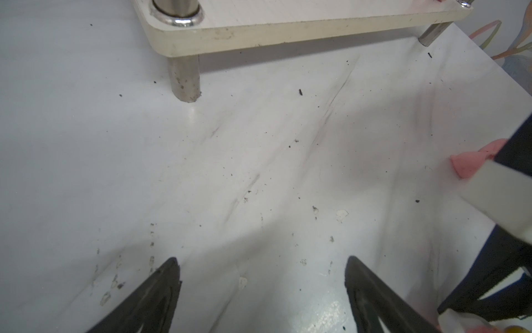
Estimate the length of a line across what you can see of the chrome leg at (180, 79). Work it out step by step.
Real size ≈ 2.3 cm
Opposite edges: (170, 80), (199, 78)
Size in pixels = √((199 − 170)² + (80 − 78)²) = 29 px
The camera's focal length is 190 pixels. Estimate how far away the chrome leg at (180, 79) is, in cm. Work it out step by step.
Depth = focal length × real size ÷ size in pixels = 190 × 2.3 ÷ 29 = 15.1 cm
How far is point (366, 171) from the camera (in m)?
0.19
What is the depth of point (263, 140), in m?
0.17
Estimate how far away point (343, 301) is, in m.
0.13
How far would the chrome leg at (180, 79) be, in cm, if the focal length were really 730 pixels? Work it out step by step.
Depth = focal length × real size ÷ size in pixels = 730 × 2.3 ÷ 29 = 57.9 cm
